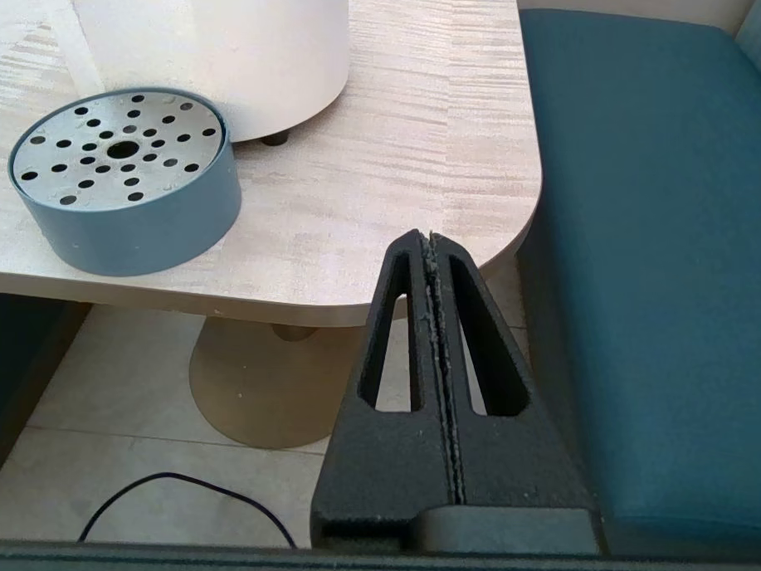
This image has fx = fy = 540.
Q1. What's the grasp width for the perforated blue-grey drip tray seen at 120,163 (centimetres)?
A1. 10.9 cm

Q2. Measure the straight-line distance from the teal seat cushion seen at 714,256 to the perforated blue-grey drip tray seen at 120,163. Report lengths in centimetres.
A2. 77.2 cm

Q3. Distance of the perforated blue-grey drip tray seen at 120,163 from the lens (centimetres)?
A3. 30.0 cm

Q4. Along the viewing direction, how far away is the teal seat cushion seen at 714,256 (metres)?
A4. 0.752 m

